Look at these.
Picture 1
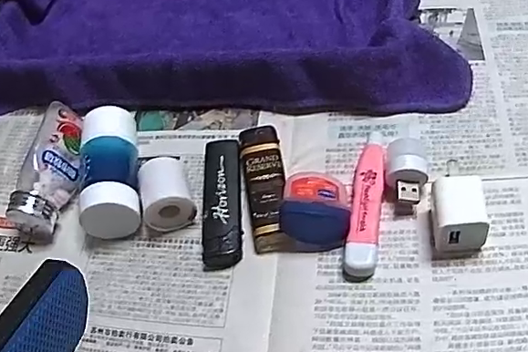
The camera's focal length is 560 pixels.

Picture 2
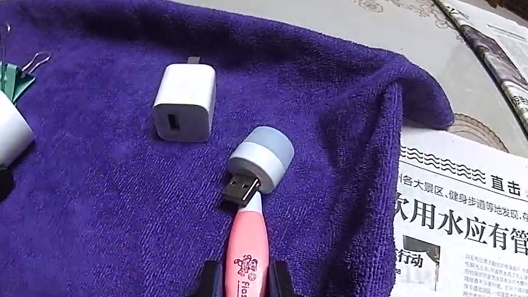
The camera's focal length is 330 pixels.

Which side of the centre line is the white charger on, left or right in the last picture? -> left
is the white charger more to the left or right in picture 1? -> right
